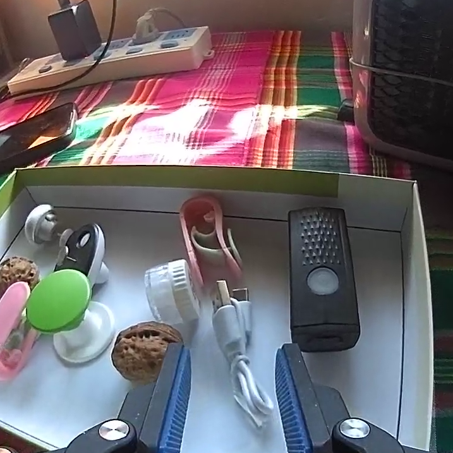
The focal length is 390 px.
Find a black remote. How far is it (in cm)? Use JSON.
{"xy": [325, 302], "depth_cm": 14.8}
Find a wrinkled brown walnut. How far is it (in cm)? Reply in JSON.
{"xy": [138, 351], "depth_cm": 14.4}
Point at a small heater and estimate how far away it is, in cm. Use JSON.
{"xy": [451, 54], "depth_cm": 15.8}
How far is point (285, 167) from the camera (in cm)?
24.0
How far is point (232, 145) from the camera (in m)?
0.261
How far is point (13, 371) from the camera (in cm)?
16.4
